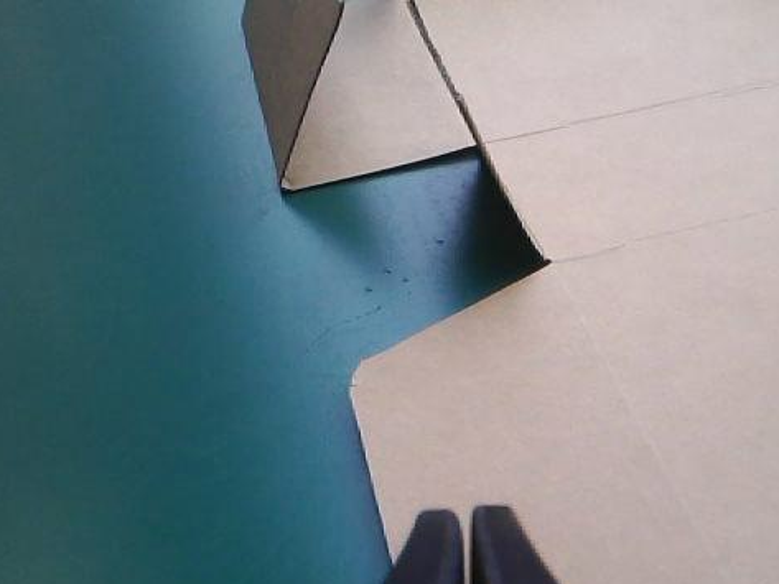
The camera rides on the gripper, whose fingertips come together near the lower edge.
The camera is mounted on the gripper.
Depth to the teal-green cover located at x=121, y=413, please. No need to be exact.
roughly 0.32 m

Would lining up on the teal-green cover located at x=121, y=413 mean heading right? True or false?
false

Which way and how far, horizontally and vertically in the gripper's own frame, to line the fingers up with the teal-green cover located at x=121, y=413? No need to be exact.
left by 0.13 m / down by 0.06 m

